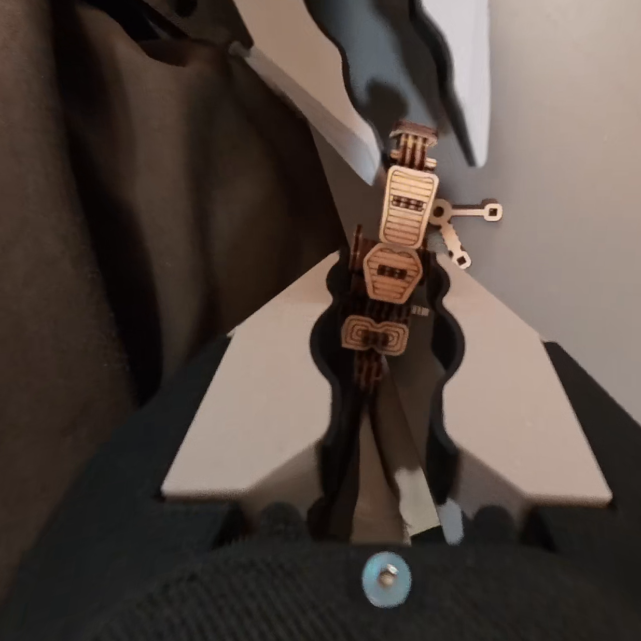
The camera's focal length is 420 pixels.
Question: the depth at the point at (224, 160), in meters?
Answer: It's 0.203 meters away.

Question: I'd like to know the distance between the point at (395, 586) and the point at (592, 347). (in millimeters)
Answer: Close to 120 millimeters.

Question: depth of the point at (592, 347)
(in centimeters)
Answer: I'd say 13.4 centimeters.

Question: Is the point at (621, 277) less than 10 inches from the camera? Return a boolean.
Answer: True

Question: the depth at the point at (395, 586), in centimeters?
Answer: Close to 5.4 centimeters.

